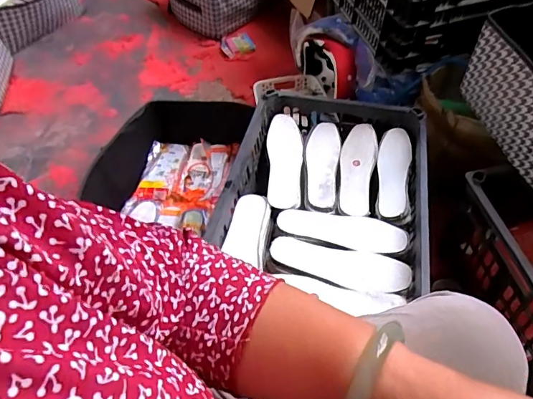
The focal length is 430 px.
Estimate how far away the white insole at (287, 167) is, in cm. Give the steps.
Endpoints: (284, 114), (284, 209)
Actual span: about 18.7 cm
Apparent span = 209 - 114 = 95 px
Depth = focal length * actual span / apparent span = 430 * 18.7 / 95 = 84.6 cm
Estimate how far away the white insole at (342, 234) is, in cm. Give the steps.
Endpoints: (276, 223), (409, 240)
Actual span: about 23.2 cm
Apparent span = sqrt((409 - 276)^2 + (240 - 223)^2) = 134 px
Depth = focal length * actual span / apparent span = 430 * 23.2 / 134 = 74.4 cm
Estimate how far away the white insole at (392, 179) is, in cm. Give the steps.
Endpoints: (396, 127), (391, 219)
Actual span: about 17.6 cm
Apparent span = sqrt((396 - 391)^2 + (219 - 127)^2) = 92 px
Depth = focal length * actual span / apparent span = 430 * 17.6 / 92 = 82.3 cm
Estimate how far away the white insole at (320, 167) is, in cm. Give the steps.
Endpoints: (325, 122), (317, 210)
Actual span: about 17.5 cm
Apparent span = sqrt((325 - 317)^2 + (210 - 122)^2) = 88 px
Depth = focal length * actual span / apparent span = 430 * 17.5 / 88 = 85.5 cm
